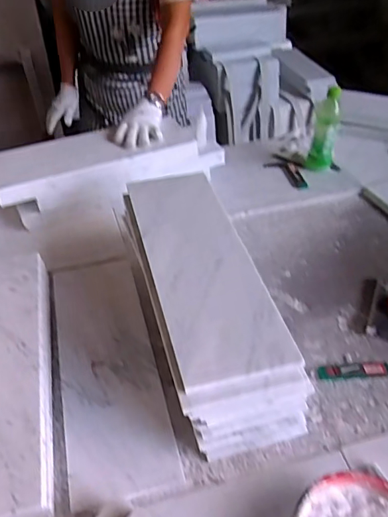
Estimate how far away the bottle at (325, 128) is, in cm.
113.1
